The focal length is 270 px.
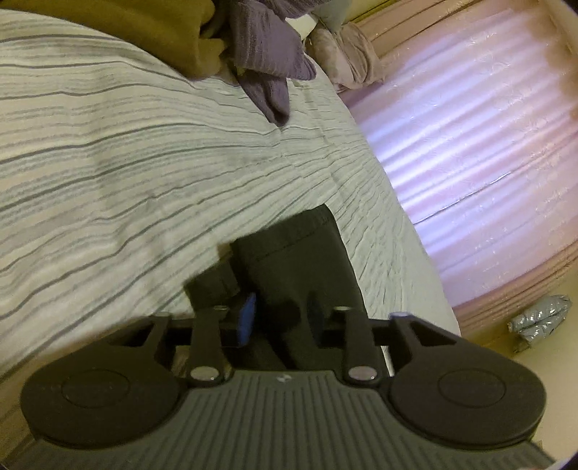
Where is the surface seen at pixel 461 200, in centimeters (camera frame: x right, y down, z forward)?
(124.3, -21.2, 158.1)

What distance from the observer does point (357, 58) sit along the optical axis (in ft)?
4.57

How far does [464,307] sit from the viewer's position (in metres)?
1.75

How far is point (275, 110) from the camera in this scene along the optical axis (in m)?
0.35

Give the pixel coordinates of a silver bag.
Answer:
[543,325]

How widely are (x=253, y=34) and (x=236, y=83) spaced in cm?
8.4

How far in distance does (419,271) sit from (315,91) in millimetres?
687

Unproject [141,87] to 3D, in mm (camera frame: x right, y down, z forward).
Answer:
(-93, -94, 140)

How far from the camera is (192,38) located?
6.35 inches

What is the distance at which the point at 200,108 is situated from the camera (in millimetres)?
200

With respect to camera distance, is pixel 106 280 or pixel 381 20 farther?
pixel 381 20

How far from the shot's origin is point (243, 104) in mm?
288

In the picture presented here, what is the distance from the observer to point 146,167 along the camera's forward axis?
131mm

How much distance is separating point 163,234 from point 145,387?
0.09 m

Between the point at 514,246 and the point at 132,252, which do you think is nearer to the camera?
the point at 132,252

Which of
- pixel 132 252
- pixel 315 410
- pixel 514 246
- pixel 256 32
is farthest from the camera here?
pixel 514 246

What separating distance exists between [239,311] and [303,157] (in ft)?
1.07

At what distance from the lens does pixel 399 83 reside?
1.47 meters
